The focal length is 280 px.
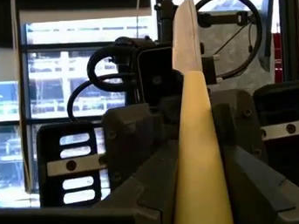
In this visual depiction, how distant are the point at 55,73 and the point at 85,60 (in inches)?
13.95

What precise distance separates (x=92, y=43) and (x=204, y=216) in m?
3.31

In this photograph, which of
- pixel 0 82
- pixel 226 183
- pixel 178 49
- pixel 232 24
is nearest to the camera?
pixel 226 183

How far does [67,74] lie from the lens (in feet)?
10.59

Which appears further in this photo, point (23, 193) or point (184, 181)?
point (23, 193)

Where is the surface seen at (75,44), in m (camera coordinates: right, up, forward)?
(-0.817, 0.748, 3.212)

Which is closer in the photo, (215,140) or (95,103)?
(215,140)

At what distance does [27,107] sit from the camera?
3.20 meters

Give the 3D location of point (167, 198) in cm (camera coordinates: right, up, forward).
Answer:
(0.4, -2.1, 6.9)

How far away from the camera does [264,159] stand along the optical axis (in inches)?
6.17

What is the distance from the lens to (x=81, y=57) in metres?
3.23

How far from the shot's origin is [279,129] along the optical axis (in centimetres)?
17.9

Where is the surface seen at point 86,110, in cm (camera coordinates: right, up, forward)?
(-69.2, 2.0, 322.2)

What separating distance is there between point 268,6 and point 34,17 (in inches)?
115.32

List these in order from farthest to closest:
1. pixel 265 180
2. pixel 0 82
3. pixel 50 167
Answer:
1. pixel 0 82
2. pixel 50 167
3. pixel 265 180

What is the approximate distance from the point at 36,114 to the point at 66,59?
0.69 meters

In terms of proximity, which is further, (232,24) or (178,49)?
(232,24)

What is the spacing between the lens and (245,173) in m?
0.08

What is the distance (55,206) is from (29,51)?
3.33 metres

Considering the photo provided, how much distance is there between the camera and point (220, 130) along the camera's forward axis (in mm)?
109

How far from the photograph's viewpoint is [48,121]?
3225 mm

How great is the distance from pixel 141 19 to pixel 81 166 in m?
3.26

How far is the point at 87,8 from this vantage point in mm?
3214
